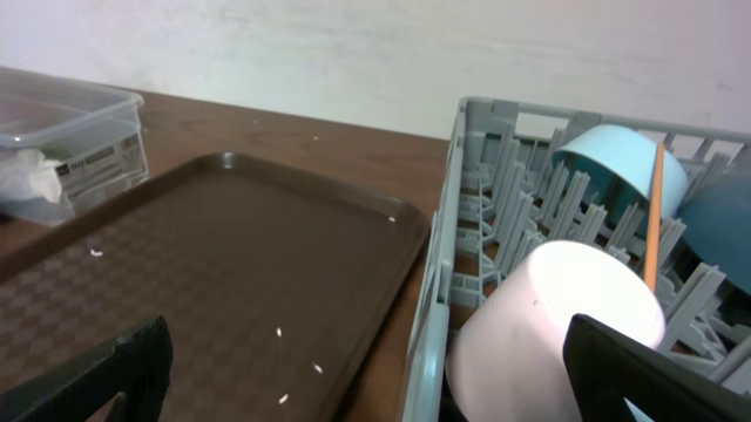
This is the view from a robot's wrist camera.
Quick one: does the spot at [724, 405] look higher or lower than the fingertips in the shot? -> lower
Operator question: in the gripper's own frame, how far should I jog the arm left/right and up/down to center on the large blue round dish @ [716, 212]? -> 27.4 centimeters to the right and 5.7 centimeters down
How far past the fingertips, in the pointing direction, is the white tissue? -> 23.7 centimeters
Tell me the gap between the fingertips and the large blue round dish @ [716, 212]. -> 34.6 centimeters
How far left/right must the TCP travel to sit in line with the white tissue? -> 30.2 centimeters to the left
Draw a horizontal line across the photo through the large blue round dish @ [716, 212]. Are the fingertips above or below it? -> below
